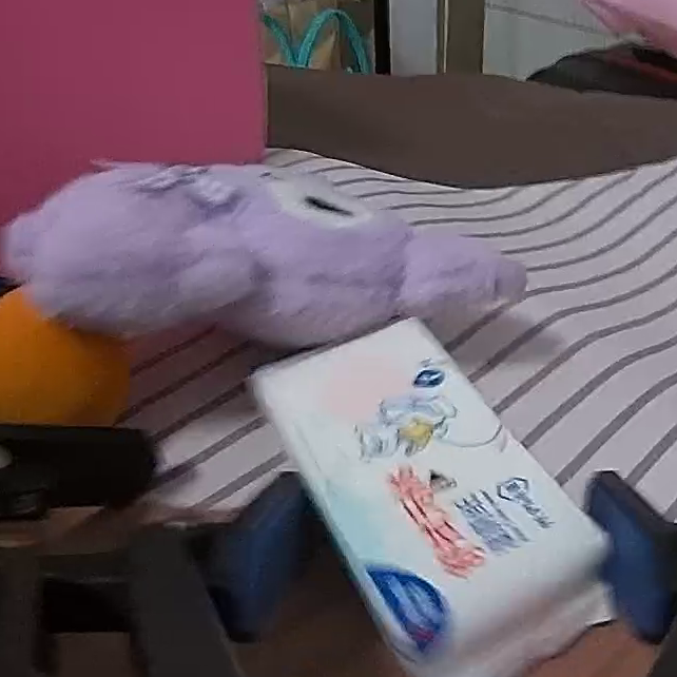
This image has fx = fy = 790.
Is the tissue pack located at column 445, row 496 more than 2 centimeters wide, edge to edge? yes
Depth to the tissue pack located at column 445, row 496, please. Estimated at 13.3 centimeters.
